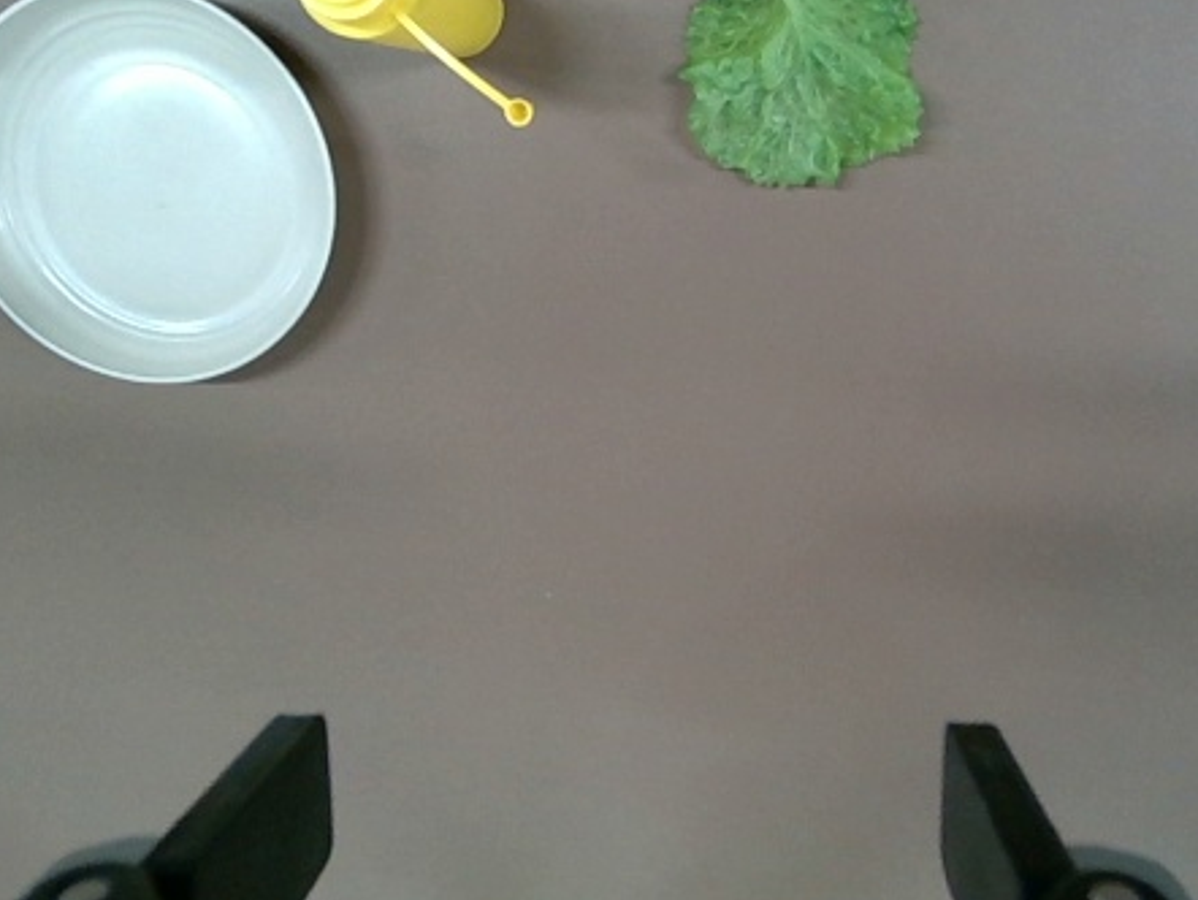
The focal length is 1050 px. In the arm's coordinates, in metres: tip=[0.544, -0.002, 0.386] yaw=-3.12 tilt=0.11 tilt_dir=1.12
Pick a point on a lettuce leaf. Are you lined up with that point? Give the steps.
Lettuce leaf: at (800, 36)
Spot straight below the gripper: (721, 325)
Error right in the image ≈ 0.039 m
Error up in the image ≈ 0.140 m
Image right, in the arm's axes = (cos(yaw), sin(yaw)) = (cos(-3.12), sin(-3.12)) = (-1.000, -0.022)
Image up, in the arm's axes = (-sin(yaw), cos(yaw)) = (0.022, -1.000)
Move = error right × image right + error up × image up = 0.039 × (-1.000, -0.022) + 0.140 × (0.022, -1.000) = (-0.036, -0.141) m
Goal = tip + move = (0.544, -0.002) + (-0.036, -0.141) = (0.508, -0.143) m
Distance to move = √((-0.036)² + (-0.141)²) = 0.146 m
Lined up (within 0.02 m)? 0.146 ≥ 0.02, so no
